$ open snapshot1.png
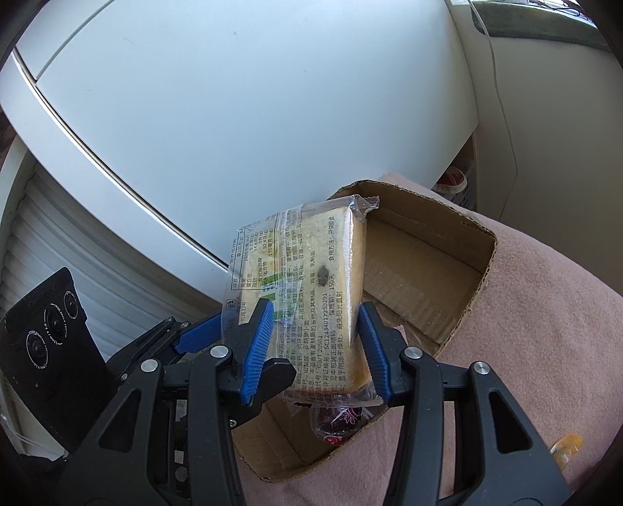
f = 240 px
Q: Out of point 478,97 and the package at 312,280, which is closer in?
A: the package at 312,280
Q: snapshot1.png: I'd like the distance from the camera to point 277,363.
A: around 9.4 cm
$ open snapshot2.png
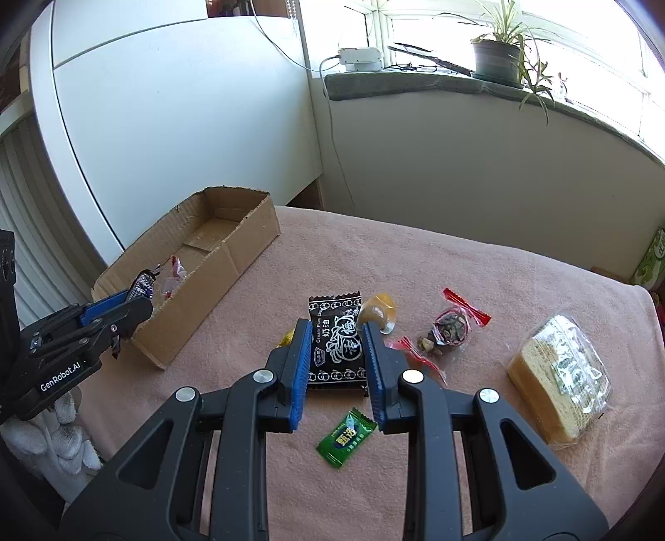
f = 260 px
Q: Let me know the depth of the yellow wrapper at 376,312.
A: around 22.7 cm
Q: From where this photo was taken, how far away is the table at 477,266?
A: around 26.7 cm
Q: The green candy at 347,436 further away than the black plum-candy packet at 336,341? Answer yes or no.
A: yes
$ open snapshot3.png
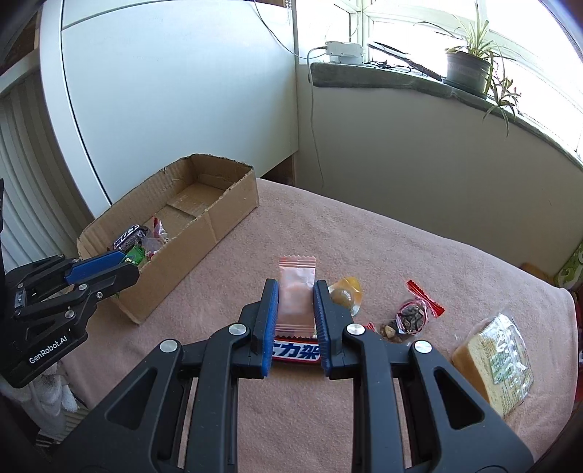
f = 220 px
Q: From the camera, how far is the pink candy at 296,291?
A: around 11.8 cm
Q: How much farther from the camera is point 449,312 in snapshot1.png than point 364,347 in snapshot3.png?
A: 10.9 cm
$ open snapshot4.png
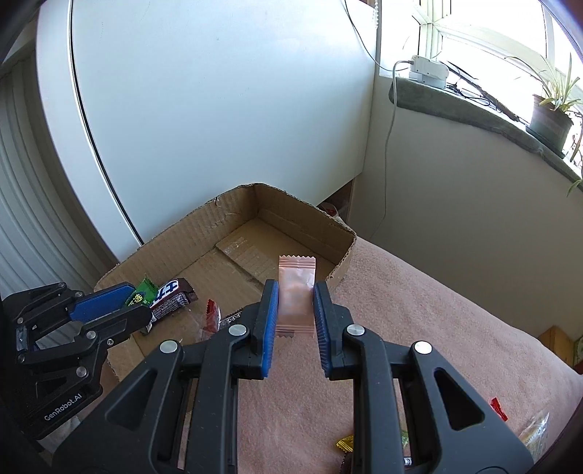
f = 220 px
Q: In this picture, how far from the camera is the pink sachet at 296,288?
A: around 12.0 cm
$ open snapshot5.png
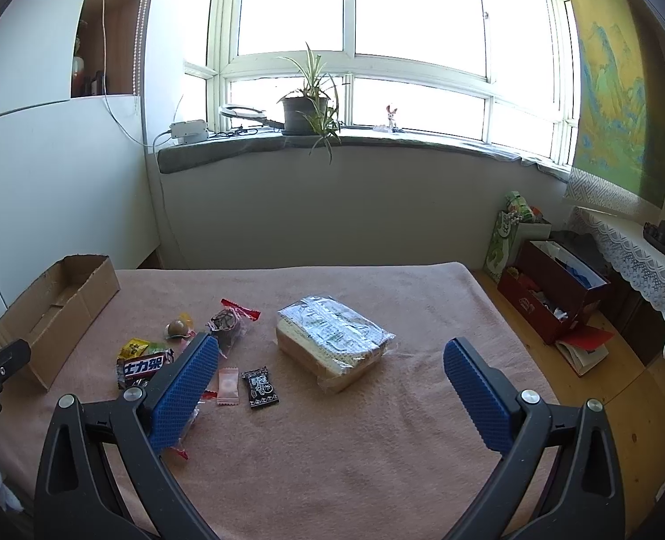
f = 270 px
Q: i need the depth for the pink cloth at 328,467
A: around 18.1 cm
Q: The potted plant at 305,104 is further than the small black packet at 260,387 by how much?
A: around 41.3 cm
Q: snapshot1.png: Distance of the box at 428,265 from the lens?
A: around 21.2 cm
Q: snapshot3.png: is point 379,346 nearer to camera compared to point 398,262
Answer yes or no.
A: yes
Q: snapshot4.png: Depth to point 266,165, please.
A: around 36.3 cm
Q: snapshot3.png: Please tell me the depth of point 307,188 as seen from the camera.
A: around 84.4 cm
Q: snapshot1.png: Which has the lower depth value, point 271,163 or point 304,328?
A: point 304,328
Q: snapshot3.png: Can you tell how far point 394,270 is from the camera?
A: around 24.2 cm
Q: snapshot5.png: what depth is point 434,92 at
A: around 125.4 cm
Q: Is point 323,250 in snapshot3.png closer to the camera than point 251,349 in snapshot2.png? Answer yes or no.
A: no
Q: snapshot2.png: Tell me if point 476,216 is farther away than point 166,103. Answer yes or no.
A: yes
